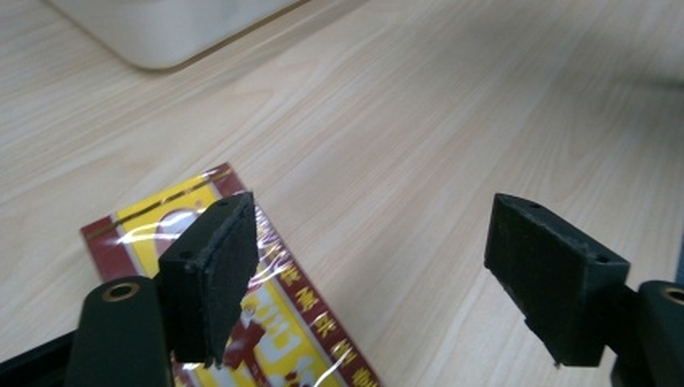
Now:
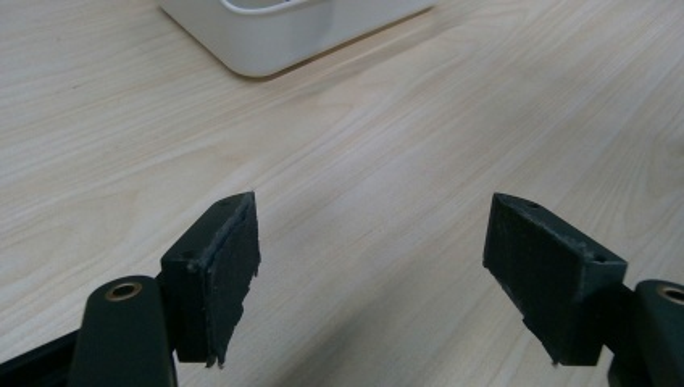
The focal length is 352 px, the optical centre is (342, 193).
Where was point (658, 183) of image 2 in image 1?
[581, 142]
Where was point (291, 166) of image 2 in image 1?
[207, 166]
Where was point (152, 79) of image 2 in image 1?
[35, 80]
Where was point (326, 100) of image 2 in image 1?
[244, 88]
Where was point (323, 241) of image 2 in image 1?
hidden
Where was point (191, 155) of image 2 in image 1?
[90, 166]
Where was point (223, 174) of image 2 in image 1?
[130, 184]
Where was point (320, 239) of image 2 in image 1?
hidden
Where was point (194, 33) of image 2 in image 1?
[80, 21]
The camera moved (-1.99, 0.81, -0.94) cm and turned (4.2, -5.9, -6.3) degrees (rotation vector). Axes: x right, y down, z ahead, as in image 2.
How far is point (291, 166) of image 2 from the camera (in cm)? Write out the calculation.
Match in image 1: (207, 166)
Lens distortion: small
With the camera's turn undone = (207, 166) rotated by (-4.2, 5.9, 6.3) degrees = (250, 180)
Disparity in x = 250 − 291 = -41 px
Pixels from centre = 250 − 342 = -92 px
Depth = (focal length × move right − pixels from centre × move ahead) ÷ disparity = (352 × (-1.99) − (-92) × (-0.94)) ÷ (-41) = (-700.48 − 86.48) ÷ (-41) = -786.96 ÷ (-41) = 19.2 cm
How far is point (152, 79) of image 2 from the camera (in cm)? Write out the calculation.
Match in image 1: (35, 80)
Lens distortion: small
With the camera's turn undone = (35, 80) rotated by (-4.2, 5.9, 6.3) degrees = (111, 87)
Disparity in x = 111 − 152 = -41 px
Pixels from centre = 111 − 342 = -231 px
Depth = (focal length × move right − pixels from centre × move ahead) ÷ disparity = (352 × (-1.99) − (-231) × (-0.94)) ÷ (-41) = (-700.48 − 217.14) ÷ (-41) = -917.62 ÷ (-41) = 22.4 cm
